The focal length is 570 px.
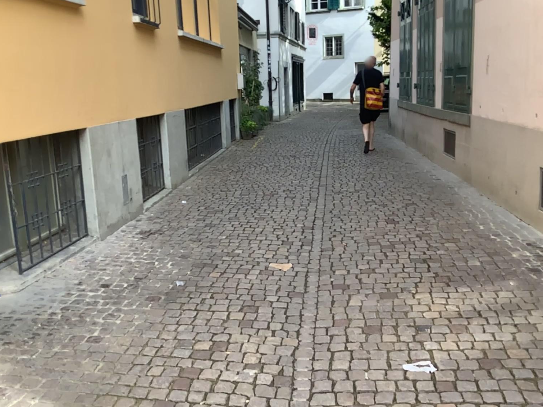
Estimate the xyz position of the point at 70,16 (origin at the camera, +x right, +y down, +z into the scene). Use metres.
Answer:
(-1.64, -1.53, 4.63)

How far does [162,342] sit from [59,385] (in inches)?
24.6

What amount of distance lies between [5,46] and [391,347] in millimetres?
3115

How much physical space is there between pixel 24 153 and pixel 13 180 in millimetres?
236

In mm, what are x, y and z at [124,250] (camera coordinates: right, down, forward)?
(-1259, 404, 4900)

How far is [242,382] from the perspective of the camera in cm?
284

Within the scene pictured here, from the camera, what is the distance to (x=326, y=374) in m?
2.89

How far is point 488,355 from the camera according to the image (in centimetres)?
295

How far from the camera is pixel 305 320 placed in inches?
138

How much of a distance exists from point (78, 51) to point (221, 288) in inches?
93.5

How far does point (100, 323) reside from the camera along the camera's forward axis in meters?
3.50

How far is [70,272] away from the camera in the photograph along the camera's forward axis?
4.37 meters

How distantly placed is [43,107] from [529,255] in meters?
3.85

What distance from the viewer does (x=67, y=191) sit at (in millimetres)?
4822

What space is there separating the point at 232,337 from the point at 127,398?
0.79 metres

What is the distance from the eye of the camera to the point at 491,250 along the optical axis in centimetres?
459

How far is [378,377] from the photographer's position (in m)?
2.83

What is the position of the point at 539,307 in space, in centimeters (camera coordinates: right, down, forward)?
(163, 63, 347)
